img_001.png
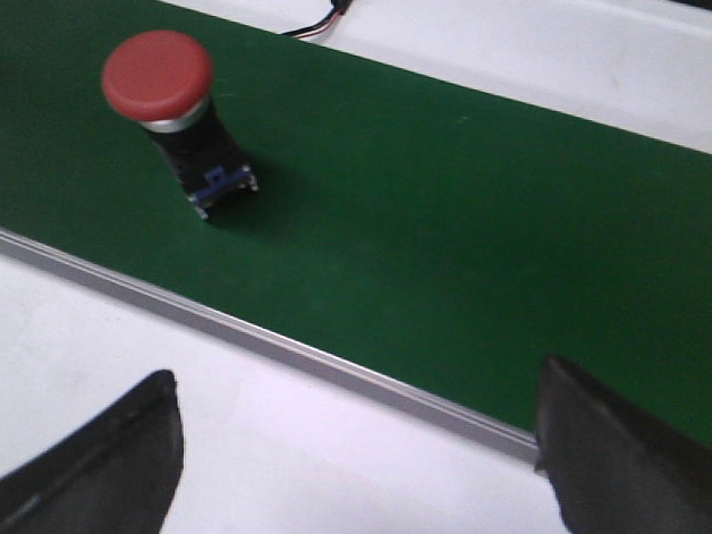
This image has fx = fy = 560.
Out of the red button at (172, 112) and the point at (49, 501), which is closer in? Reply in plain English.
I'd say the point at (49, 501).
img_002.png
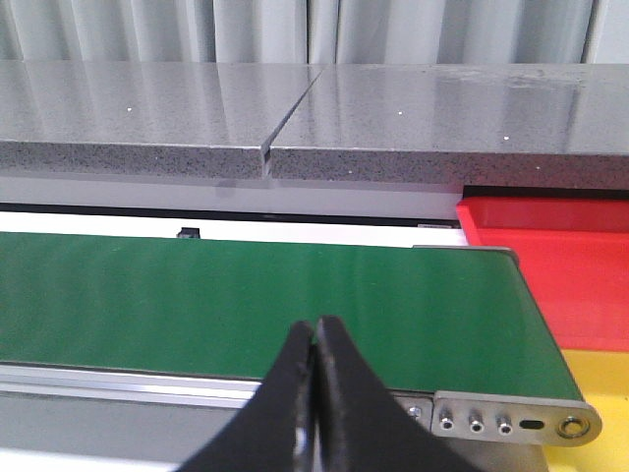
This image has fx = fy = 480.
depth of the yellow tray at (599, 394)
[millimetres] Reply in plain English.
The camera is 331 millimeters from the yellow tray at (599, 394).
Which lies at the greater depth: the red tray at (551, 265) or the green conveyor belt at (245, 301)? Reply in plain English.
The red tray is the farther one.
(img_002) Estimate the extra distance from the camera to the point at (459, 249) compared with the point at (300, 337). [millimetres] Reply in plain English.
I'd say 272 millimeters.
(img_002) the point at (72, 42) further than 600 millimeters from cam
Yes.
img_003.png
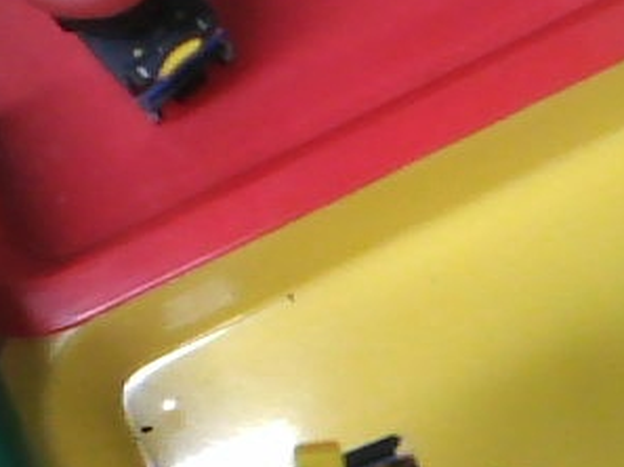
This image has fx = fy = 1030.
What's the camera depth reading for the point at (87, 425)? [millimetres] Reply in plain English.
About 252 millimeters.
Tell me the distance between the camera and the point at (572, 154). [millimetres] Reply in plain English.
280 millimeters from the camera.
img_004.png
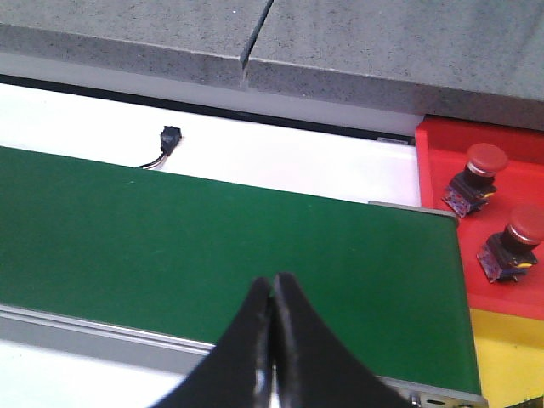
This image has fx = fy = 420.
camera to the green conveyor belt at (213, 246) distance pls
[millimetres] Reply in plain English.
The camera is 333 millimeters from the green conveyor belt at (213, 246).
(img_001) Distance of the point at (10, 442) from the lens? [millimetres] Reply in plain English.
Depth: 284 millimeters.
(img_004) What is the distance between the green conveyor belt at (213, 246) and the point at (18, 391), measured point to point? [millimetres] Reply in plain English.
My estimate is 183 millimeters.
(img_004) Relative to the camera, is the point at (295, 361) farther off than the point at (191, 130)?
No.
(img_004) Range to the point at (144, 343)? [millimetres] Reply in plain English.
Its depth is about 293 millimeters.
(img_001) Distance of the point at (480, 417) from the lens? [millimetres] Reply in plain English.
219 millimeters from the camera.
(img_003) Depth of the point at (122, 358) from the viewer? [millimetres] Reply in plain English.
I'd say 262 millimeters.
